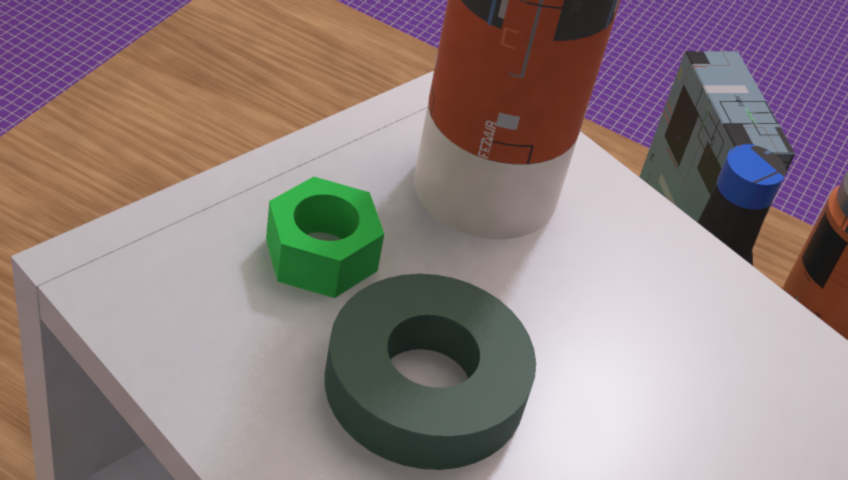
Which is farther out, the nut @ (328, 217) or the surface at (657, 144)? surface at (657, 144)
Assess if the surface at (816, 33) is at a larger distance from the camera than the surface at (275, 210). Write 1 for yes and 0 for no. 1
Which one is farther, camera-wise: the surface at (325, 38) or the surface at (65, 235)? surface at (325, 38)
